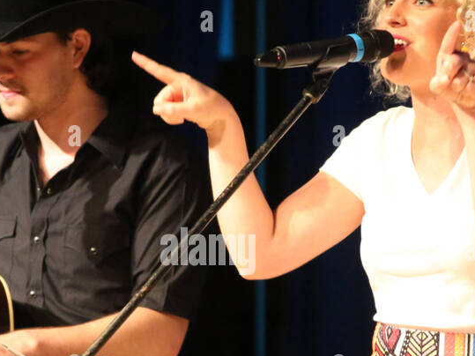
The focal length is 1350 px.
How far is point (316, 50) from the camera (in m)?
2.16
